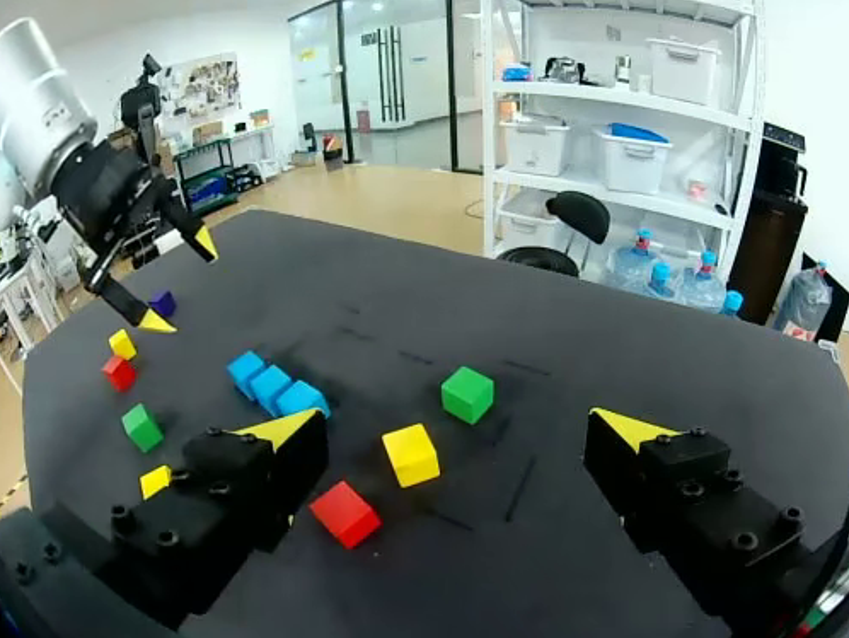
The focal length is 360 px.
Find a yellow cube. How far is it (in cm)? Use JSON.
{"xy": [411, 452], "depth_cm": 22.0}
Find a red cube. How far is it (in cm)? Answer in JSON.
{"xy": [340, 509], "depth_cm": 18.1}
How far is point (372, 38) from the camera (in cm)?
308.4
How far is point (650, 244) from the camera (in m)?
1.308
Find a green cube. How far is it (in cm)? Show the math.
Position in the image: (467, 389)
Opposite edges: (456, 415), (478, 372)
Apparent span = √((478 − 456)² + (415 − 372)²) = 48 px
Physical span ≈ 3.8 cm
Depth = focal length × physical span / apparent span = 360 × 3.8 / 48 = 28.5 cm
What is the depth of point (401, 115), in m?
3.503
